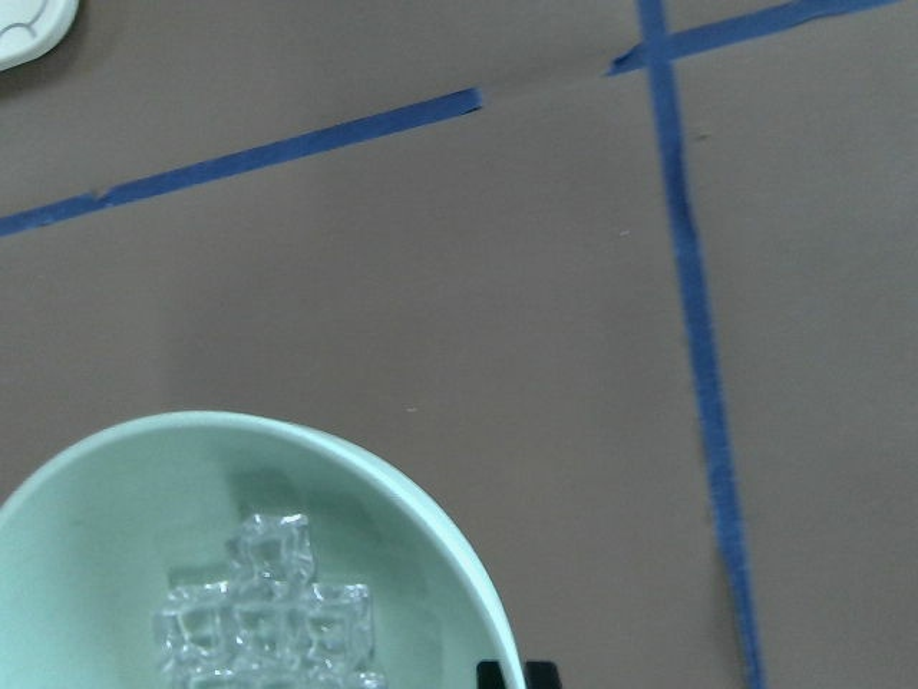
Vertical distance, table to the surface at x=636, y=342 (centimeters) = 0.0
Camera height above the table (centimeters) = 27.1
